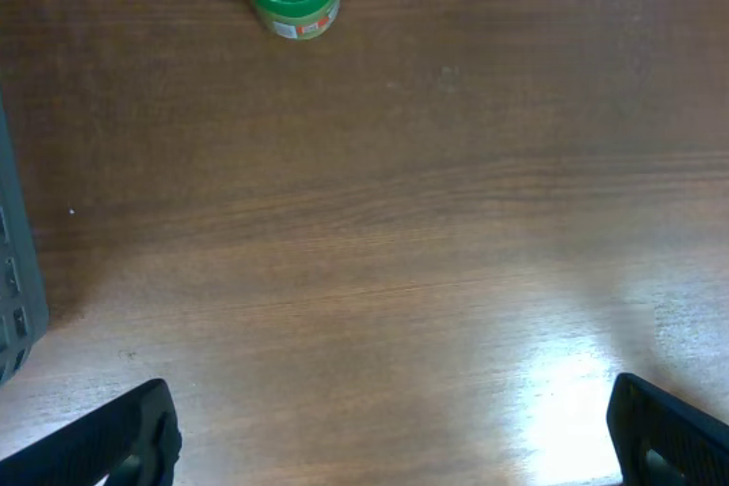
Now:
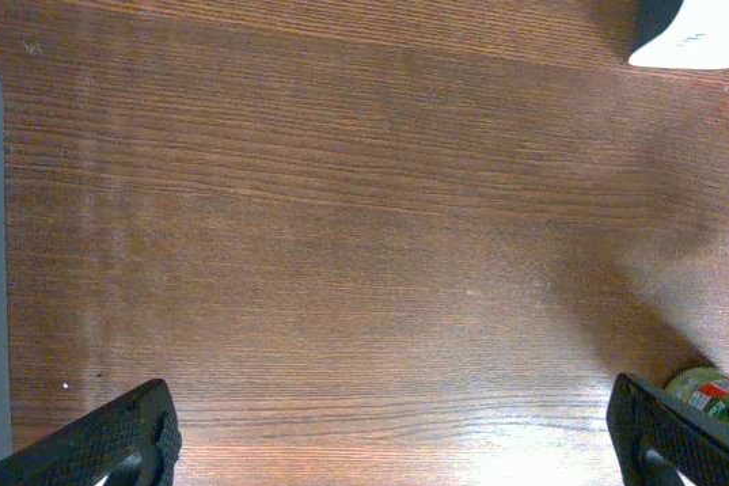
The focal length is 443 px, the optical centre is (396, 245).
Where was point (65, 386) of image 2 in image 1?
[71, 212]
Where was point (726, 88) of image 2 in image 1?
out of view
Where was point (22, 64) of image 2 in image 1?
out of view
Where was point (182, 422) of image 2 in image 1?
[172, 233]
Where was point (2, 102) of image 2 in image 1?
out of view
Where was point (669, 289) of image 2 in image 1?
[564, 62]
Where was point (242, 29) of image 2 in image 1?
out of view
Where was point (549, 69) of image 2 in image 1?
out of view
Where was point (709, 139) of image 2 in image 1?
out of view
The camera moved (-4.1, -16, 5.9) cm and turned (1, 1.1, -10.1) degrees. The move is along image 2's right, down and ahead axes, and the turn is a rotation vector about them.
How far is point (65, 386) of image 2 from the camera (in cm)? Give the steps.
In image 1: (71, 212)
Lens distortion: small
With the camera's turn undone = (71, 212) rotated by (-1, -1.1, 10.1) degrees = (69, 161)
Disparity in y = 161 - 386 = -225 px
Pixels from centre = 161 - 245 = -84 px
Depth = (focal length · move down - pixels from centre · move ahead) / disparity = (443 · (-16) - (-84) · 5.9) / (-225) = (-7088 - (-495.6)) / (-225) = -6592.4 / (-225) = 29.3 cm
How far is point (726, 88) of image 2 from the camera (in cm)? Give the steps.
In image 1: out of view, so can't triangulate
Depth by eye ≈ 31.3 cm
